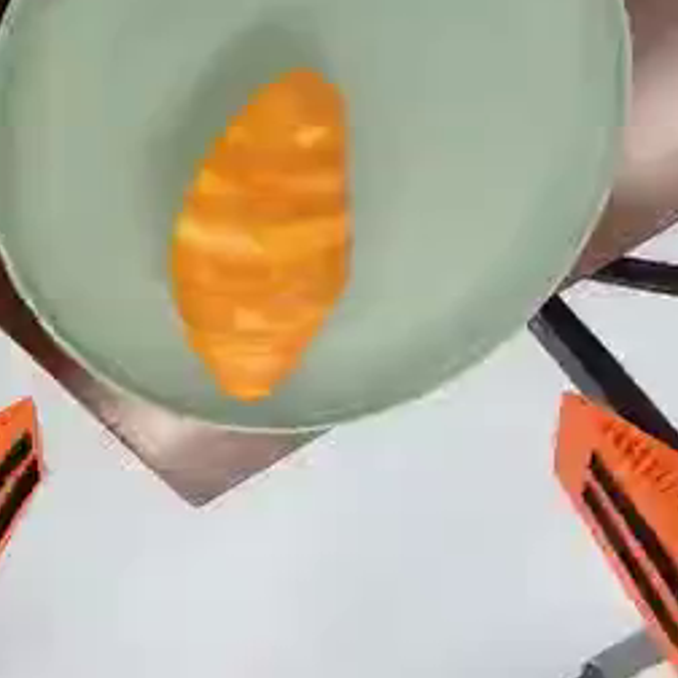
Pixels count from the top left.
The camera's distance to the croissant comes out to 232 mm.
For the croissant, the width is 65 mm.
